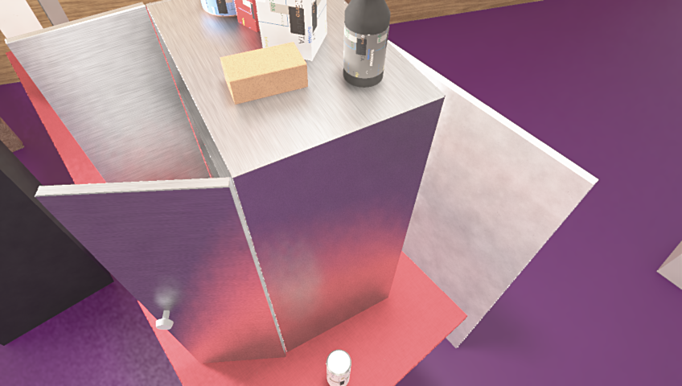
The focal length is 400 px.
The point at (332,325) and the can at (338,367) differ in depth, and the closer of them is the can at (338,367).
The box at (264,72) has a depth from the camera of 499 millimeters.
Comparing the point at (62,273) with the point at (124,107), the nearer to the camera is the point at (124,107).
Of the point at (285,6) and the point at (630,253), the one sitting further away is the point at (630,253).
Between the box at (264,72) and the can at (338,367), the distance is 620 millimeters.
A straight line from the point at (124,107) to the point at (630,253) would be 2270 millimeters long.
